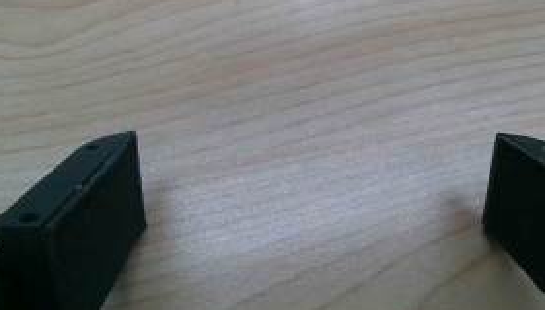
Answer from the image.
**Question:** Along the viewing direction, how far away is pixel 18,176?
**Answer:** 4.3 inches.

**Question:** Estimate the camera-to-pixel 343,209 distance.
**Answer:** 4.1 inches.

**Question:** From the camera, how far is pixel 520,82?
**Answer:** 4.7 inches.

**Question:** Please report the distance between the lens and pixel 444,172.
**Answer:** 4.3 inches.

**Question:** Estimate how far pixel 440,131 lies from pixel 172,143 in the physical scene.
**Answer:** 2.8 inches.

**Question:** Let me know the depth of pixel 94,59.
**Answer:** 4.8 inches.

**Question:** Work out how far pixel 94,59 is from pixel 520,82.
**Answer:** 4.9 inches.

